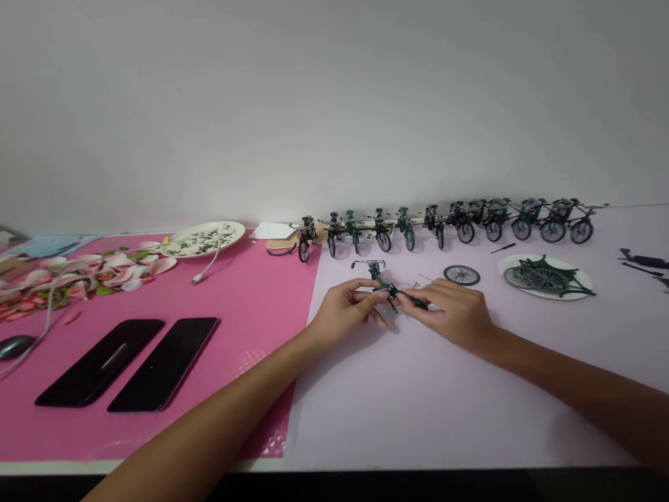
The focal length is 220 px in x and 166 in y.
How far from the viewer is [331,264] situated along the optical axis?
51.5 centimetres

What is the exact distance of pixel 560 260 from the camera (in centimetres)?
41.0

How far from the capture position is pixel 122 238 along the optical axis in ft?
2.625

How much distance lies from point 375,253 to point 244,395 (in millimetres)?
390

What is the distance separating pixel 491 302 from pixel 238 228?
2.195 feet

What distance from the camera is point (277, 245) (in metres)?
0.614

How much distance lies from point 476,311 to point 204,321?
0.616 metres

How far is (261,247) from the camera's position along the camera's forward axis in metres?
0.618

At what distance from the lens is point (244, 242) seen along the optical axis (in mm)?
655

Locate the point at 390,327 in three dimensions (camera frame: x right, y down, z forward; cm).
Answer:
(9.2, 16.8, 35.0)

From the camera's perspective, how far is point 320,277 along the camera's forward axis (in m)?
0.486

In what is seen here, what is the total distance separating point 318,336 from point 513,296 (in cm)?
34.5

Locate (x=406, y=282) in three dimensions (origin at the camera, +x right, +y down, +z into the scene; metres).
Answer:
(0.144, 0.084, 0.425)

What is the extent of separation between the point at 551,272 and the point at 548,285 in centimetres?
3.8

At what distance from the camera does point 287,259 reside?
0.558 metres

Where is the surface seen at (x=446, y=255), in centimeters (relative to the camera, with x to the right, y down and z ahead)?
(25.9, 1.4, 48.3)

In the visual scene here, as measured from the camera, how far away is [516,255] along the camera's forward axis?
44.0cm

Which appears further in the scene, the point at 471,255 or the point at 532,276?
the point at 471,255

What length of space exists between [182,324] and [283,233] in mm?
388
